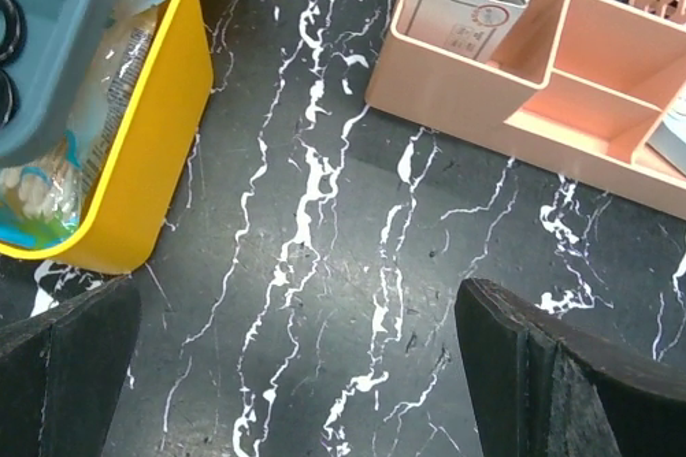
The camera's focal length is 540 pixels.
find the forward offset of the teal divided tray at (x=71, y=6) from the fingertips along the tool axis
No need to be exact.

Approximately 0.09 m.

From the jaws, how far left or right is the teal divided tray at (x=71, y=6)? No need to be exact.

0.08 m left.

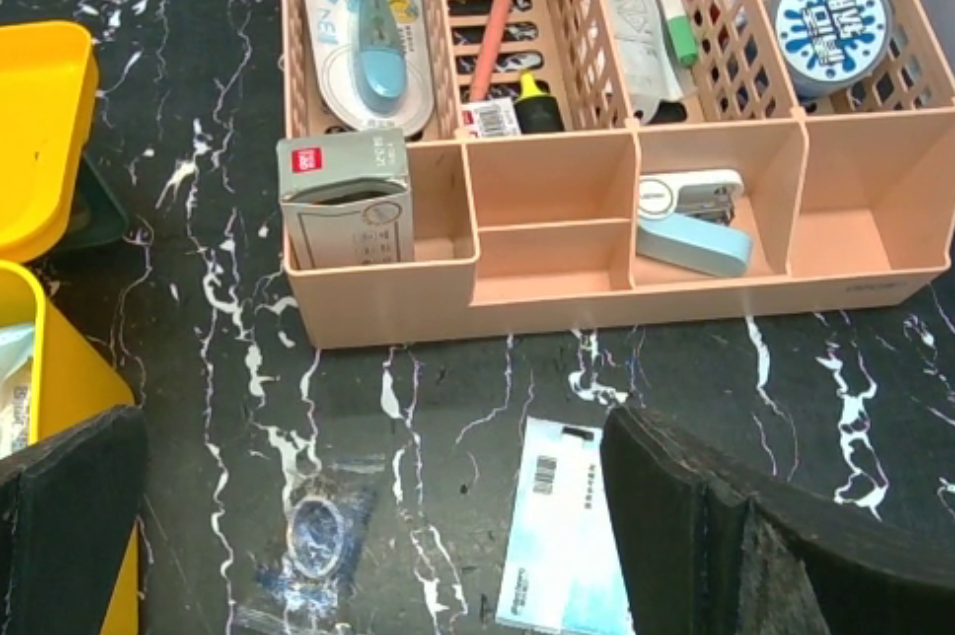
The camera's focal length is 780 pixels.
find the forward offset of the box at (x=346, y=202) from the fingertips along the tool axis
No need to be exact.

Approximately 0.17 m.

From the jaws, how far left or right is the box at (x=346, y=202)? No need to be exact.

0.02 m left.

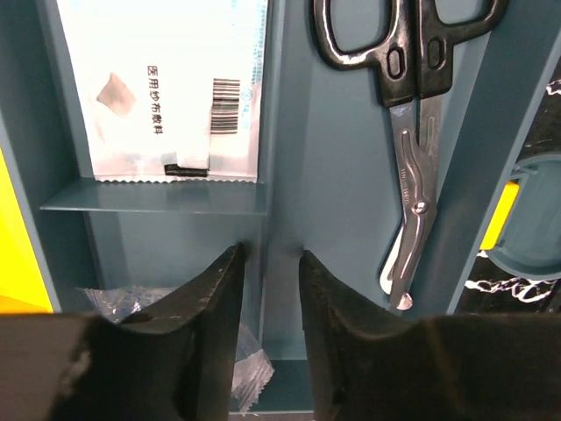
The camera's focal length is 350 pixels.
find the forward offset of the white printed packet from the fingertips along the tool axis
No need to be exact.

Approximately 0.02 m.

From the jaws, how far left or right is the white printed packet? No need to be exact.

0.03 m left.

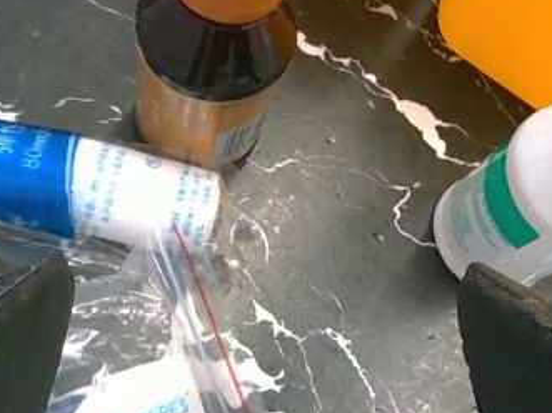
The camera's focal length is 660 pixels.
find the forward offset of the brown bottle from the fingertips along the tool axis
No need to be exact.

Approximately 0.05 m.

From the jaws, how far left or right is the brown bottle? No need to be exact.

0.01 m left.

